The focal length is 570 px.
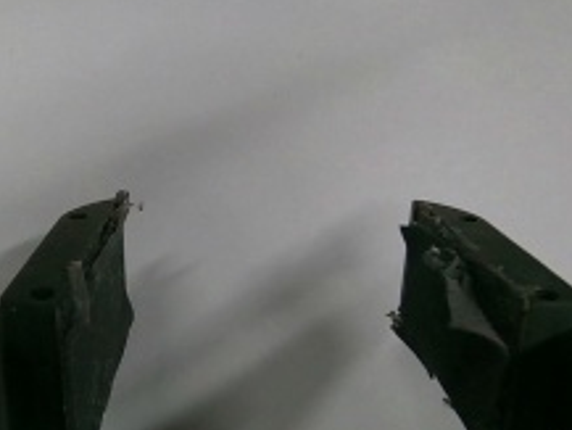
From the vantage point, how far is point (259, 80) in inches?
5.74

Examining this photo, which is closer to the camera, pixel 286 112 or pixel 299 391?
pixel 299 391

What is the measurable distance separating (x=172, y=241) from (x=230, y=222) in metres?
0.014

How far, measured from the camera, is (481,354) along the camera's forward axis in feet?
0.257

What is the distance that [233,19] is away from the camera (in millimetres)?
152

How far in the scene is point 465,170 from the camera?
152 millimetres

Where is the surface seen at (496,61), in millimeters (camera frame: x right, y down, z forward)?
(60, -44, 174)

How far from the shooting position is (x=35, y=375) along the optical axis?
6.6 cm

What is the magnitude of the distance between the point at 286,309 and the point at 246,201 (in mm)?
26

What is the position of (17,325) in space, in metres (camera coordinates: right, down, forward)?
(-0.032, 0.013, 0.065)

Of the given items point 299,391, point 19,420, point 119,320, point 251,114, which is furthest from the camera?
point 251,114

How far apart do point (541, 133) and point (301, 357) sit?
97 mm

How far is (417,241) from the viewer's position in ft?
0.312

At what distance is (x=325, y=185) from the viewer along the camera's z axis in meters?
0.138

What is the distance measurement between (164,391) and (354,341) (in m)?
0.041

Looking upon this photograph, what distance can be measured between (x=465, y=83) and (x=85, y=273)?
127mm

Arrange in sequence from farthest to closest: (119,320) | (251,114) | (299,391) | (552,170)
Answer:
(552,170) > (251,114) > (299,391) > (119,320)

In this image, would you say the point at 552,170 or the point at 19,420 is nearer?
the point at 19,420

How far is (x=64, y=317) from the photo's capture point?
67mm

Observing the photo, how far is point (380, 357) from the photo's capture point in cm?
12.3

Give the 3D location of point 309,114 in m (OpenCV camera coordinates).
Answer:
(0.006, -0.025, 0.146)

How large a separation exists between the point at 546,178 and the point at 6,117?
136 millimetres

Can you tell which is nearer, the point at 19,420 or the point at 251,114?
the point at 19,420
